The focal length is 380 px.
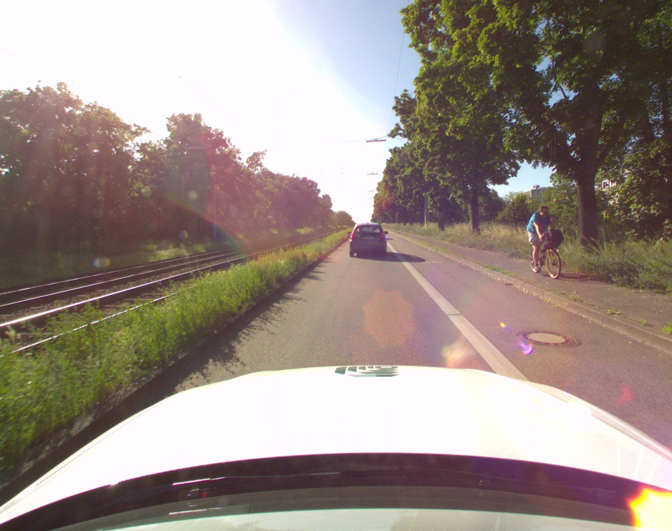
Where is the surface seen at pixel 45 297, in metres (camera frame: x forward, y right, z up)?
(10.39, -7.28, -0.73)

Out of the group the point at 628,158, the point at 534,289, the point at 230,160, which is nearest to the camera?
the point at 534,289

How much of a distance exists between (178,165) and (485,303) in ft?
126

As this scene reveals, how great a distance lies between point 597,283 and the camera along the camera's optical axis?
771 centimetres

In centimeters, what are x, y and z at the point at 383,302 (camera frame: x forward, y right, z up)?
(746, 94, -67)

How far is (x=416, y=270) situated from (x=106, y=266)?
11805 millimetres

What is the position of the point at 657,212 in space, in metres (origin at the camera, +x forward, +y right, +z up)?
(12.33, 11.03, 1.75)

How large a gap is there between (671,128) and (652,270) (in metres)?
10.7

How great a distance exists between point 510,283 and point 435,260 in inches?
220

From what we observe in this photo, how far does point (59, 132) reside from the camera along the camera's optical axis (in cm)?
2826

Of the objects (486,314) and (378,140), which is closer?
(486,314)

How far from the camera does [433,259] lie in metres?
15.5

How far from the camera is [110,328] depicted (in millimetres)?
4982

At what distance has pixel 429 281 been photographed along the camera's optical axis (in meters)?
9.81

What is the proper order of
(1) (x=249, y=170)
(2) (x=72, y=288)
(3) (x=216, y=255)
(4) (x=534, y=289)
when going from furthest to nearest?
(1) (x=249, y=170), (3) (x=216, y=255), (2) (x=72, y=288), (4) (x=534, y=289)

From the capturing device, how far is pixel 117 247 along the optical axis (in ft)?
96.9

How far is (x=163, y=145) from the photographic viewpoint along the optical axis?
40633 mm

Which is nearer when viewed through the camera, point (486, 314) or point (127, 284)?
point (486, 314)

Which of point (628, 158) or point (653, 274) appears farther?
point (628, 158)

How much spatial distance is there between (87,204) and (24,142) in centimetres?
696

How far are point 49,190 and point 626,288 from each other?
36.8 metres

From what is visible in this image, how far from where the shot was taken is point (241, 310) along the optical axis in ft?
20.7

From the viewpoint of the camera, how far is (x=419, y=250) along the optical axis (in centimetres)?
2031
